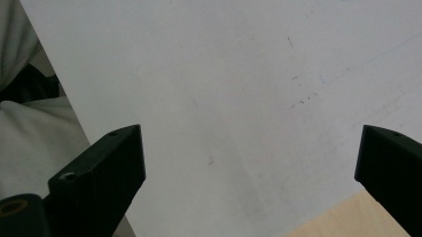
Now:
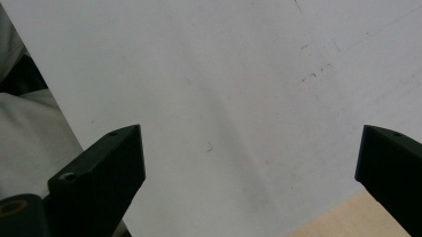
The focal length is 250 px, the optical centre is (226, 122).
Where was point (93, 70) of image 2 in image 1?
[110, 89]
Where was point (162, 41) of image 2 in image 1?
[173, 67]
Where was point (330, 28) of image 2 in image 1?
[317, 63]
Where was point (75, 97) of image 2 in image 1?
[92, 112]
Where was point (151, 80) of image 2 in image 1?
[162, 100]
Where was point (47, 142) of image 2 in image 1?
[52, 150]
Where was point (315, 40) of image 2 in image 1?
[304, 73]
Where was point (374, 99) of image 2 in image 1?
[351, 124]
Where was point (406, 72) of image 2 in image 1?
[378, 103]
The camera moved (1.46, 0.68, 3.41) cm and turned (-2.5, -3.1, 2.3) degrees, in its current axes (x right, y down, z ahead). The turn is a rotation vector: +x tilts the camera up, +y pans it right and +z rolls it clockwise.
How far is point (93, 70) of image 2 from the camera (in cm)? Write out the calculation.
In image 1: (110, 89)
Lens distortion: small
Corrected for the turn = (110, 89) rotated by (2.5, 3.1, -2.3) degrees = (124, 83)
Disparity in x = 124 - 93 = 31 px
Pixels from centre = 124 - 226 = -102 px
Depth = (focal length * move right - pixels from centre * move ahead) / disparity = (250 * 1.46 - (-102) * 3.41) / 31 = (365 - (-347.82)) / 31 = 712.82 / 31 = 23.0 cm
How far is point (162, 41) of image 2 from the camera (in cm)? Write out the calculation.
In image 1: (173, 67)
Lens distortion: small
Corrected for the turn = (173, 67) rotated by (2.5, 3.1, -2.3) degrees = (184, 58)
Disparity in x = 184 - 162 = 22 px
Pixels from centre = 184 - 226 = -42 px
Depth = (focal length * move right - pixels from centre * move ahead) / disparity = (250 * 1.46 - (-42) * 3.41) / 22 = (365 - (-143.22)) / 22 = 508.22 / 22 = 23.1 cm
